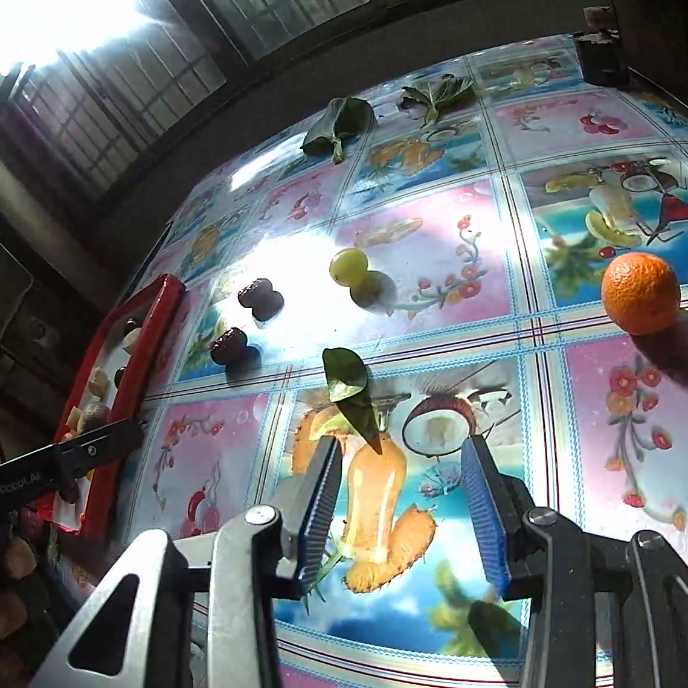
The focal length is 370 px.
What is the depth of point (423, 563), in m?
0.128
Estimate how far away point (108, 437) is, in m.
0.146
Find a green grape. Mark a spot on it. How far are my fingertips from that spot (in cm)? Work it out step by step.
Where the fingertips would meet: pixel (402, 455), depth: about 12.9 cm
Green grape: pixel (348, 267), depth: about 22.5 cm
Ahead = object depth - fingertip depth = 22.5 - 12.9 = 9.6 cm
Right of the fingertips: about -3.3 cm
Down from the fingertips: about -9.0 cm
Distance = sqrt(ahead^2 + right^2 + down^2) = sqrt(9.6^2 + (-3.3)^2 + (-9.0)^2) = 13.6 cm
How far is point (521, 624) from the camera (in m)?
0.099
